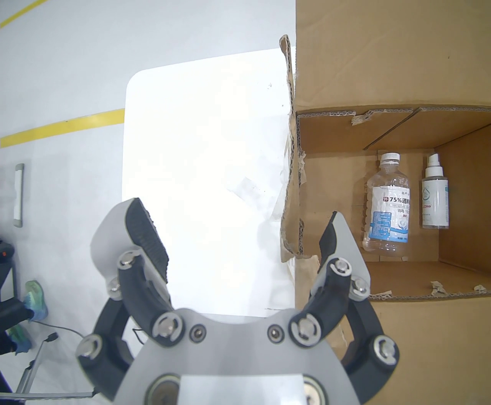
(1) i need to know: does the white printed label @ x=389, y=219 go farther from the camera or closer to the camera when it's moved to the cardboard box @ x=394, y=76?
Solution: Closer
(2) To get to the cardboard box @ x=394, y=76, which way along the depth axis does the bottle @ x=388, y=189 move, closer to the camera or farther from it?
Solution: Closer
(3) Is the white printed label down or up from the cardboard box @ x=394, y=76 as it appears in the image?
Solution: Down
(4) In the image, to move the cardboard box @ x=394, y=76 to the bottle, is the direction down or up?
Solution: Down
